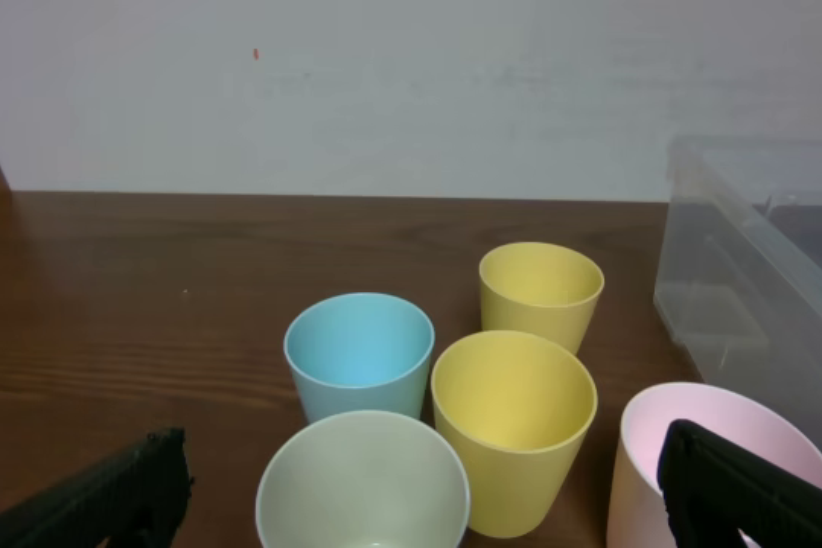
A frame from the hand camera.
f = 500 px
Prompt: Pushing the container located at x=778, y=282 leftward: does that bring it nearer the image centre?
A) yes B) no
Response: A

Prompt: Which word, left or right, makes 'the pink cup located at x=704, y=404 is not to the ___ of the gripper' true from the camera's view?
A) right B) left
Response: B

